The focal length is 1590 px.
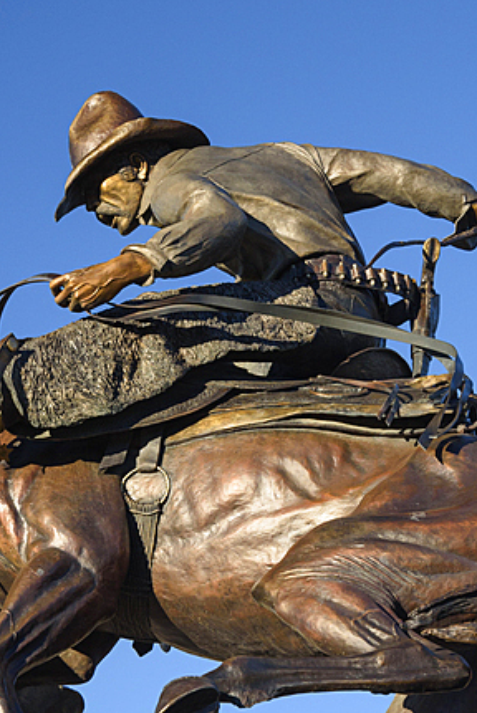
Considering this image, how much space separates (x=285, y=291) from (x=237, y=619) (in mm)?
1139

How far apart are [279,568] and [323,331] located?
37.3 inches

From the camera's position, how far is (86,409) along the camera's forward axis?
5.24 meters

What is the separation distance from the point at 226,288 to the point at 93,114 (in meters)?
1.17

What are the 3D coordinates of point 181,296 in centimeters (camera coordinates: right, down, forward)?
(-19, -20, 536)

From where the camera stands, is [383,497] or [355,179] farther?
[355,179]

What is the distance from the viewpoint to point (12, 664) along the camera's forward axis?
490 centimetres

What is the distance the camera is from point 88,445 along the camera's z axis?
17.8 feet

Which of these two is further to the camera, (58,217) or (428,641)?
(58,217)

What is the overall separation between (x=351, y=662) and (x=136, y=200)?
226cm

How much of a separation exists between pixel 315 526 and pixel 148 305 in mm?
949

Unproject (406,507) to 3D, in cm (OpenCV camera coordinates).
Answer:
(52, 47, 499)

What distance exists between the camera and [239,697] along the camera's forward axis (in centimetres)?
440

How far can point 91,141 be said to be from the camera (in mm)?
6124

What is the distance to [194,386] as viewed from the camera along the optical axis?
544cm

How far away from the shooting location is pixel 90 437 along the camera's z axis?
5382mm

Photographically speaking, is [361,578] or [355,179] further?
[355,179]

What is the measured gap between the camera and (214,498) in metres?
5.20

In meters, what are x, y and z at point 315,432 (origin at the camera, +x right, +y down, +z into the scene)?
(0.25, 0.25, 5.29)

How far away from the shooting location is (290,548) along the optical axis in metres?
5.05

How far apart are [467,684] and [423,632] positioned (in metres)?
0.28
